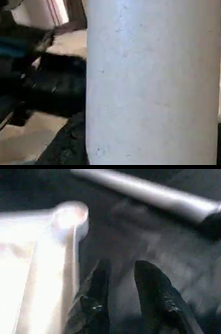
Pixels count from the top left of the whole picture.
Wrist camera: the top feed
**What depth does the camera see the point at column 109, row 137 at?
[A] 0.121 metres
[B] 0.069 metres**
B

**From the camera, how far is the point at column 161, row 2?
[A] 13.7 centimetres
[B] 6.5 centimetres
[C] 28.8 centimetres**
B

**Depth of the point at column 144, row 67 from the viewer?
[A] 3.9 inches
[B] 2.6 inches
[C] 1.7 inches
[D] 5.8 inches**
B

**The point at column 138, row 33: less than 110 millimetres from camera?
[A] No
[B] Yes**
B

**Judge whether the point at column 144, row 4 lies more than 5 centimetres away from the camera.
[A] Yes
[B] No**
A

